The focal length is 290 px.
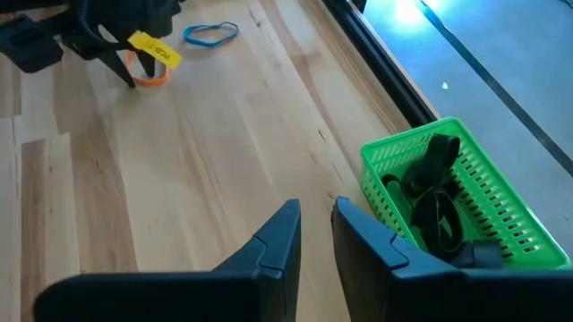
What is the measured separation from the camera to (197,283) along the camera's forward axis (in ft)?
0.111

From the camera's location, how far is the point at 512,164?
4.446 feet

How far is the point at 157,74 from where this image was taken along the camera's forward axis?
35.1 centimetres

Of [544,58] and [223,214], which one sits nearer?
[223,214]

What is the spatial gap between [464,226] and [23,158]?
17.45 inches

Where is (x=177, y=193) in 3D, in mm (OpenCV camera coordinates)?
(-112, 31, 284)

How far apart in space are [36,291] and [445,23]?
2211mm

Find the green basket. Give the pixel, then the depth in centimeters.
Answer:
[489, 210], 27.1 centimeters

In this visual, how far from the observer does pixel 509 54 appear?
1734mm

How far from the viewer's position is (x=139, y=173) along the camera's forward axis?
0.290 meters

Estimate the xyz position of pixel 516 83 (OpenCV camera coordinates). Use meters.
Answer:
(1.252, -0.436, 1.615)

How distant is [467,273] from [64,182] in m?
0.343

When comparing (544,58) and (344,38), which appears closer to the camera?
(344,38)

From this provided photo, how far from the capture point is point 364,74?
0.380m

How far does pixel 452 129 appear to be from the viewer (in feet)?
0.928

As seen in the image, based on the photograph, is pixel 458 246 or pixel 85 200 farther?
pixel 85 200

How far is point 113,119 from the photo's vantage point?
31.7cm

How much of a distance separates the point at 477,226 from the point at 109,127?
0.394 metres
